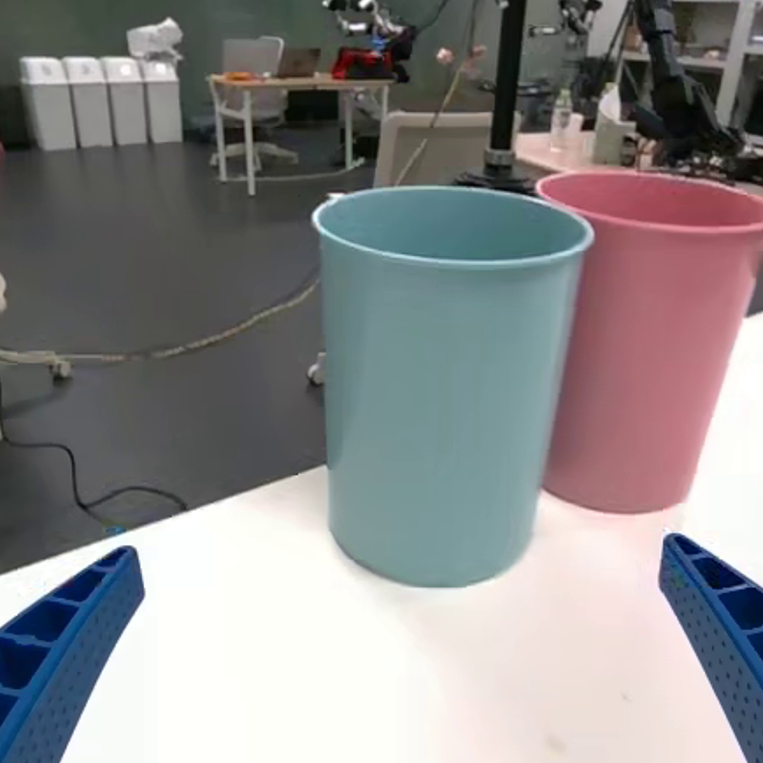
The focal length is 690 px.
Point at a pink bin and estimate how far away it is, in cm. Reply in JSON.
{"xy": [658, 328], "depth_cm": 44.3}
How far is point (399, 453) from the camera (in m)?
0.40
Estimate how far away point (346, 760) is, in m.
0.34
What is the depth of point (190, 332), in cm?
279.0
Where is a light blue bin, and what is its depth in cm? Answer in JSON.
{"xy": [446, 388], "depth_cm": 37.3}
